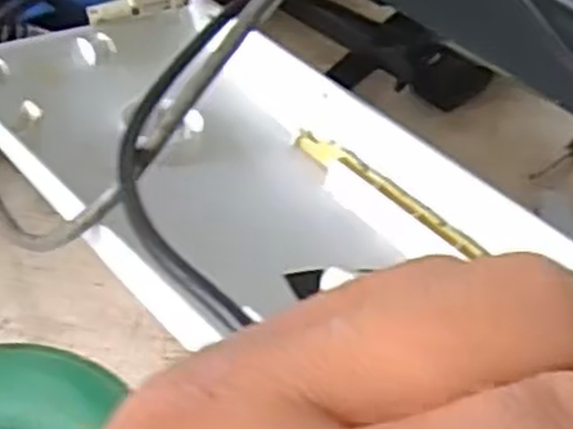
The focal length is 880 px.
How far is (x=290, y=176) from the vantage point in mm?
305

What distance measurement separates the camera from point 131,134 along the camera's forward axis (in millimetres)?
234

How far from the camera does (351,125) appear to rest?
310 millimetres

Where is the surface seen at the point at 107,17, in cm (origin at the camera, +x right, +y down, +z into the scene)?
(-6.7, -7.3, 32.2)

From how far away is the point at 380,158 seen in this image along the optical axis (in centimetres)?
30.5

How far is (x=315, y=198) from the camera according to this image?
30.0 cm

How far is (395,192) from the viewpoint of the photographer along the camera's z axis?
29.8 cm

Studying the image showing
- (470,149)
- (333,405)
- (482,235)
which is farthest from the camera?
(470,149)

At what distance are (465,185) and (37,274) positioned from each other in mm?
148

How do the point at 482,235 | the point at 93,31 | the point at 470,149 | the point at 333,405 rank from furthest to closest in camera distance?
the point at 470,149 > the point at 93,31 > the point at 482,235 > the point at 333,405

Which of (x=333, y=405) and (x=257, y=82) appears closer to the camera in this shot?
(x=333, y=405)

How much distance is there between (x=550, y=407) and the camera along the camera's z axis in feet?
0.320

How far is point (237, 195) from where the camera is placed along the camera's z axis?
28.8cm

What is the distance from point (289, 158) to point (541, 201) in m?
0.105

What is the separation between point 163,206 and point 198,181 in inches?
0.83

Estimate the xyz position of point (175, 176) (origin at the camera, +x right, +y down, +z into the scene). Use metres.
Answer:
(-0.036, -0.012, 0.283)

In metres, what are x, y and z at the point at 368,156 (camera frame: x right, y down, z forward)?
(0.028, -0.020, 0.307)

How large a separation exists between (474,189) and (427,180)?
17mm

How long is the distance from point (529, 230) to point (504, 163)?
0.309 ft

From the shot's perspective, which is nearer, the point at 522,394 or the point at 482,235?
the point at 522,394

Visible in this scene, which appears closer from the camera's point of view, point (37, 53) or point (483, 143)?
point (37, 53)

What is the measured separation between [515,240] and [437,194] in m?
0.031

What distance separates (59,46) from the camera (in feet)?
1.018
